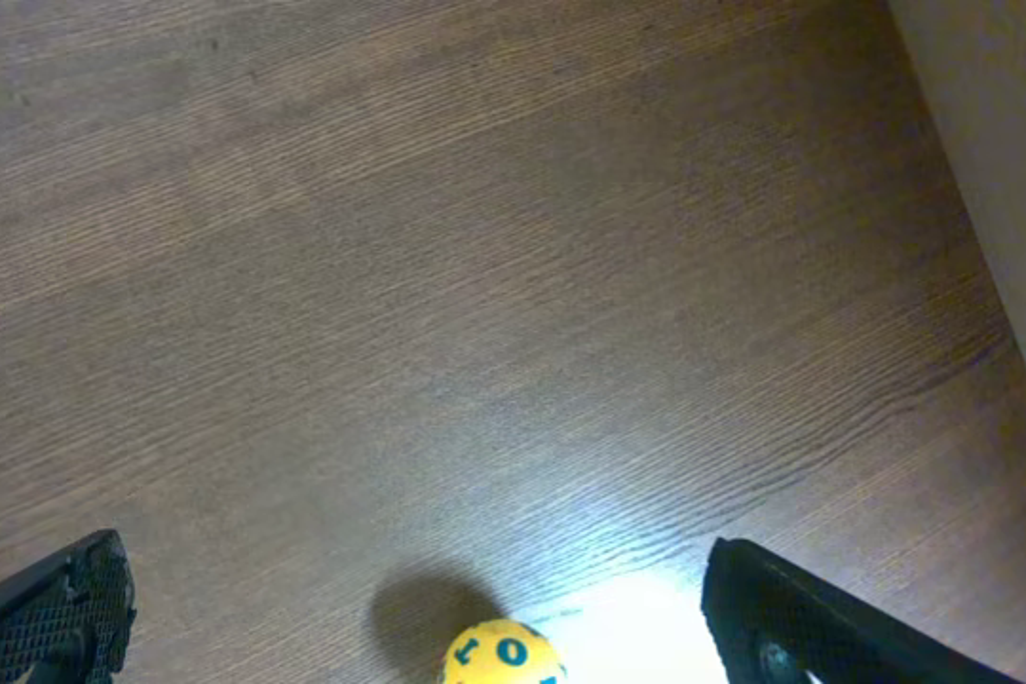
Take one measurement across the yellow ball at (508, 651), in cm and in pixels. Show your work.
Actual size ≈ 4.9 cm
Edges: (449, 651), (553, 651)
Size in pixels = 553 − 449 = 104 px
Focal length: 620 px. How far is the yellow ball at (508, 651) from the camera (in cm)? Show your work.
Depth = focal length × actual size ÷ size in pixels = 620 × 4.9 ÷ 104 = 29.2 cm
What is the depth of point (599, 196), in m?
0.37
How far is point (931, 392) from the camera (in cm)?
42.0
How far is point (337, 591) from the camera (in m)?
0.32
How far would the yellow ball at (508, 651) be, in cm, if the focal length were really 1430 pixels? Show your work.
Depth = focal length × actual size ÷ size in pixels = 1430 × 4.9 ÷ 104 = 67.4 cm
